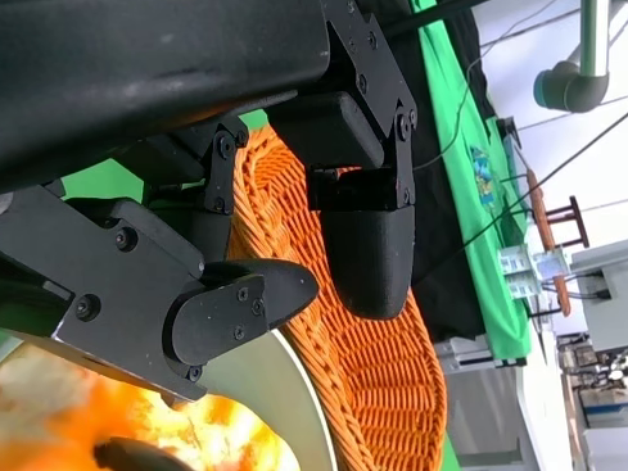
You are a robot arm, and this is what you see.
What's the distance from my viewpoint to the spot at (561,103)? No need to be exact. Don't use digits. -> one hundred thirty-six centimetres
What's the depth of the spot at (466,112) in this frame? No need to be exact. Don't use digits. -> one hundred one centimetres
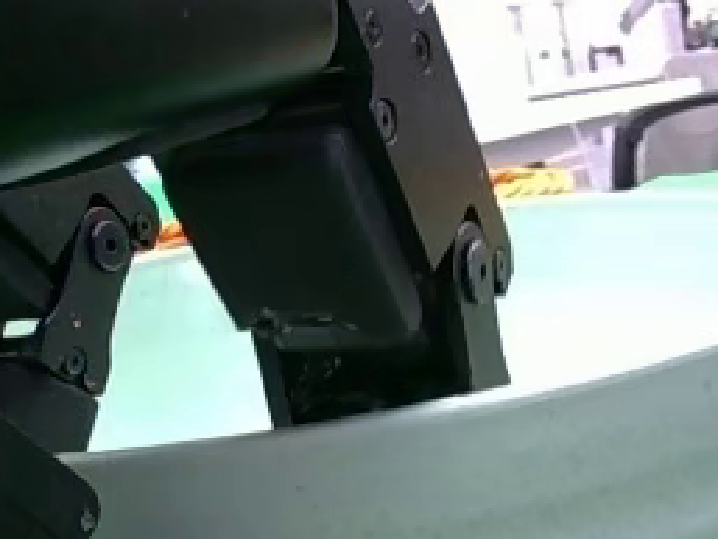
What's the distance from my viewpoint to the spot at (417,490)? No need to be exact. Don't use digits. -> ten centimetres
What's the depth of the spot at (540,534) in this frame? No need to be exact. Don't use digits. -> ten centimetres
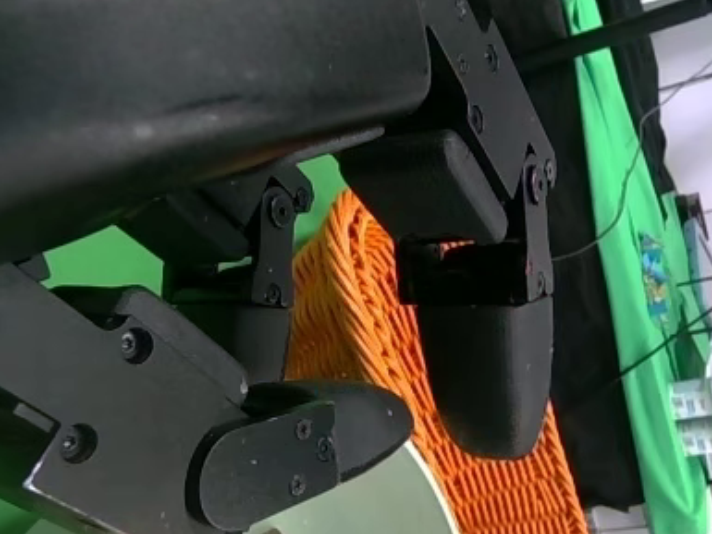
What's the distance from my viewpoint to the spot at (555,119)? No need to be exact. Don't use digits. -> eighty-five centimetres
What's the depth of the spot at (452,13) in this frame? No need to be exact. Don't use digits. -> eleven centimetres
